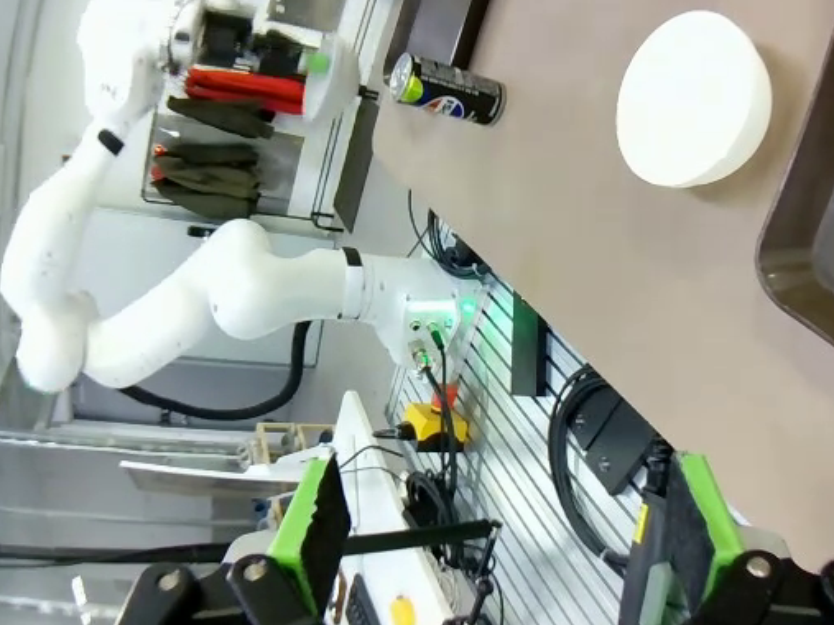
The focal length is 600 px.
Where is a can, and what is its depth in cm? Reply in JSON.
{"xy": [436, 87], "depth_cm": 57.6}
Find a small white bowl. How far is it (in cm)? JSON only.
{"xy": [693, 115], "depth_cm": 32.6}
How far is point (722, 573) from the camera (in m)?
0.092
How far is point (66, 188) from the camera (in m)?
0.639
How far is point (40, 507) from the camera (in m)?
3.020
